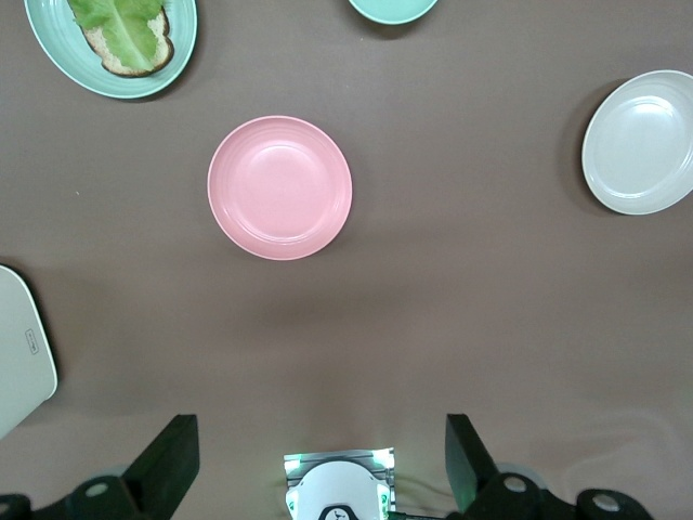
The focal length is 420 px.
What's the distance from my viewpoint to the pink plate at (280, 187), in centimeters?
60.0
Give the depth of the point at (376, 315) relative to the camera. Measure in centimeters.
66.6
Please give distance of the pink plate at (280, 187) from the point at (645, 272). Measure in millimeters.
591
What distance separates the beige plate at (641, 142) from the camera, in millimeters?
599
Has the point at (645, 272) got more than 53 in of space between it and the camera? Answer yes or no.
no
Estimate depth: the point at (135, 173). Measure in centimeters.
58.5
